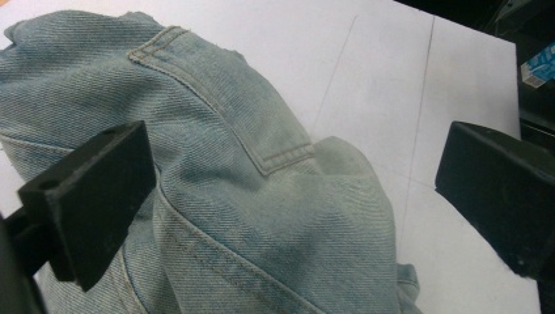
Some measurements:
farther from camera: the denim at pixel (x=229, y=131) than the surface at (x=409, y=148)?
No
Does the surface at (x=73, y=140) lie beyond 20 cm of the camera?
No
